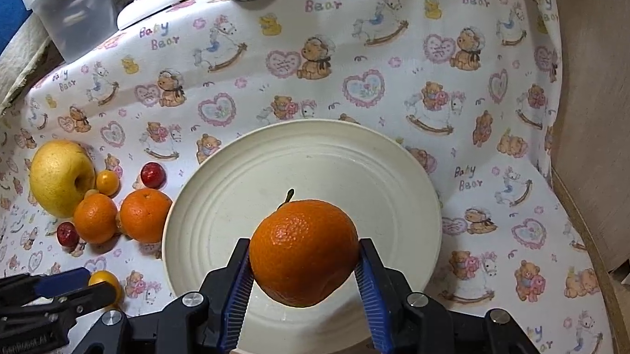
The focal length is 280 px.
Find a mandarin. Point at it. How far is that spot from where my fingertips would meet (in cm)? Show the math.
Where the fingertips would meet: at (307, 250), depth ≈ 12.9 cm
Mandarin: at (302, 251), depth ≈ 9.5 cm
Forward = object depth − fingertip depth = 9.5 − 12.9 = -3.4 cm
Right of the fingertips ≈ -0.2 cm
Down from the fingertips ≈ -0.9 cm
Straight-line distance = √(forward² + right² + down²) = √((-3.4)² + (-0.2)² + (-0.9)²) = 3.5 cm
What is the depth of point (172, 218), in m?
0.201
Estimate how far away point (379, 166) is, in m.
0.222
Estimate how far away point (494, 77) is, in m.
0.199
